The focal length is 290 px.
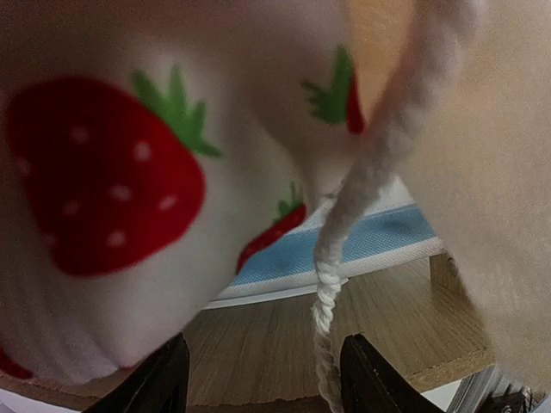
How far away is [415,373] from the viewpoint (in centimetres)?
9.0

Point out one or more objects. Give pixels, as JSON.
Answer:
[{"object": "blue-and-white striped mattress", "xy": [348, 250]}]

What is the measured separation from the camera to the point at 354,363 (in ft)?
0.25

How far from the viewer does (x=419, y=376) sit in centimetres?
8.9

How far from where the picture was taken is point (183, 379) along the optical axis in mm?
83

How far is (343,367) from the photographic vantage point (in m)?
0.09
